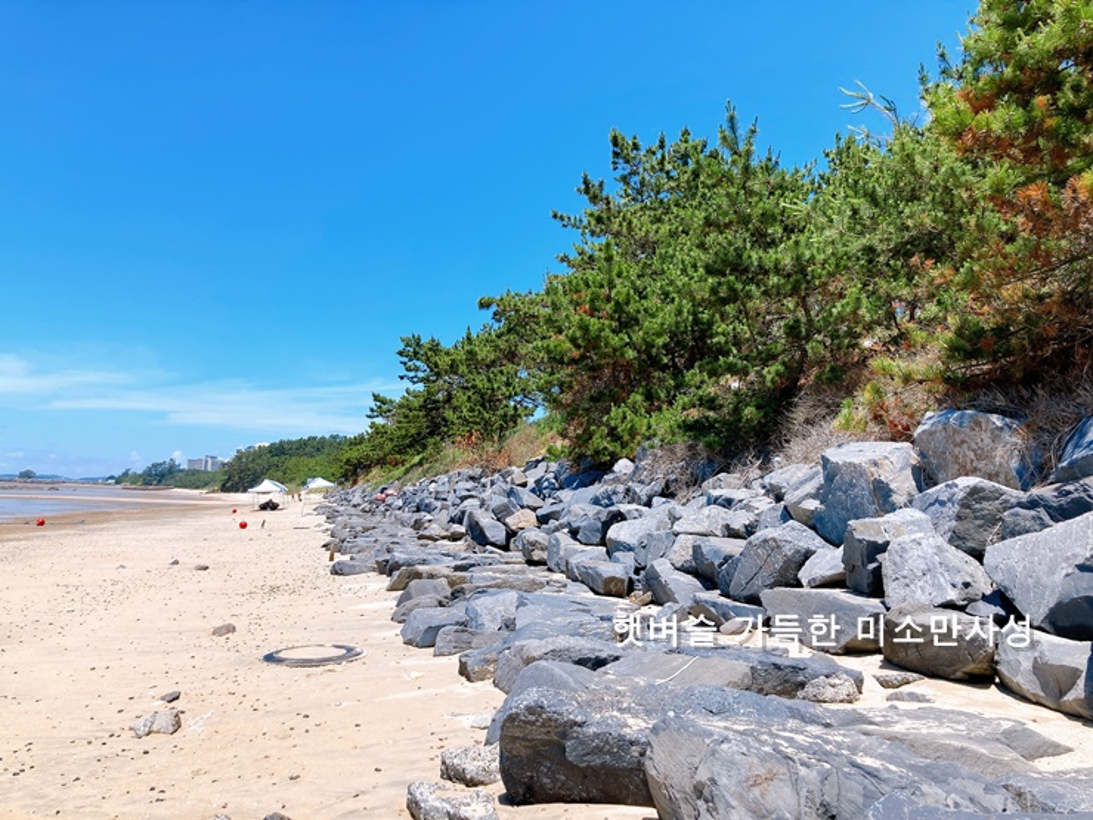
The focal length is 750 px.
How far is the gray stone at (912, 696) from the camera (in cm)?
406.6
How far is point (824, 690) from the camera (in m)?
4.105
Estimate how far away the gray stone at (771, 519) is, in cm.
745.3
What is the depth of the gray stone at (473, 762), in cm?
352.1
